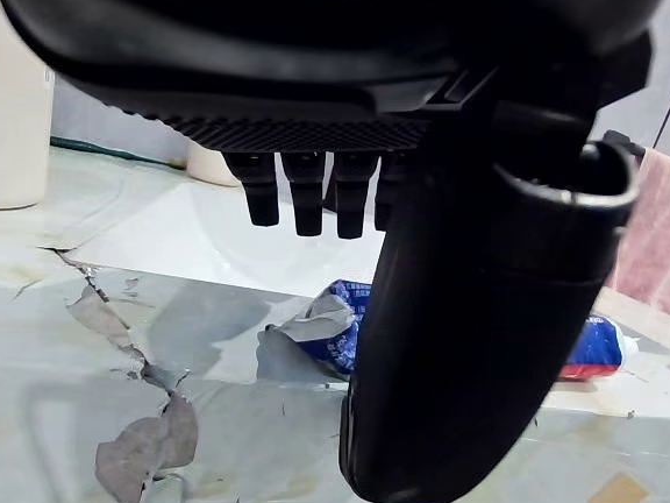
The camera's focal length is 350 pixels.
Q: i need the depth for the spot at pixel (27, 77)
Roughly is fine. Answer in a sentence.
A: It's about 21 cm away.
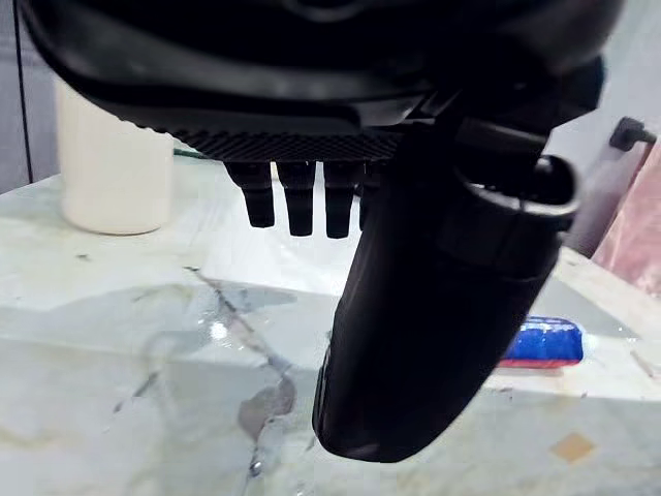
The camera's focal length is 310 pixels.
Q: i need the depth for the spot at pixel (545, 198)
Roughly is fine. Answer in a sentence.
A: It's about 5 cm away.
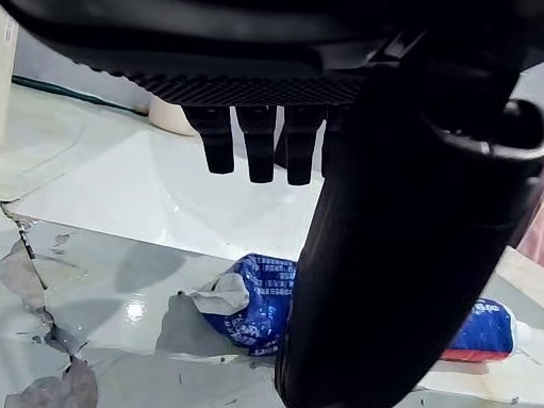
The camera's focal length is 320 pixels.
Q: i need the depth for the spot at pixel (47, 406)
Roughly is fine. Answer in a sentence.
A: It's about 13 cm away.
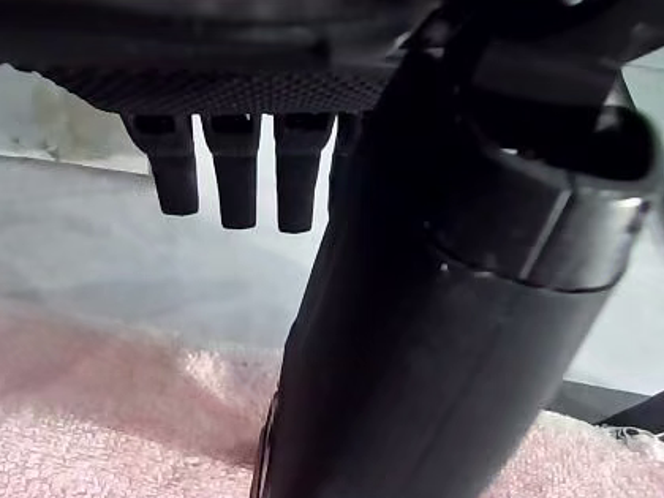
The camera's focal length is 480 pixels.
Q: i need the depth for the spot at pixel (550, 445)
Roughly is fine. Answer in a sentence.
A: It's about 17 cm away.
